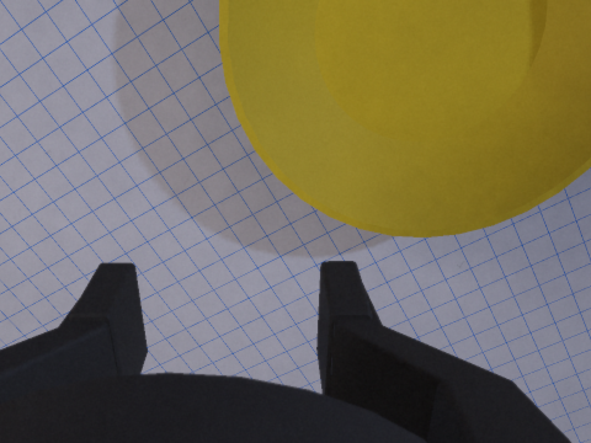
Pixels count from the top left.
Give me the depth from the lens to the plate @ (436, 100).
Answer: 19.6 cm
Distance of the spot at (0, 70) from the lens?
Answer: 19.1 cm
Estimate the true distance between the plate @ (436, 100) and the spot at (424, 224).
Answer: 4.8 cm
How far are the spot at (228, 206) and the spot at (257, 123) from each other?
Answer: 5.0 cm
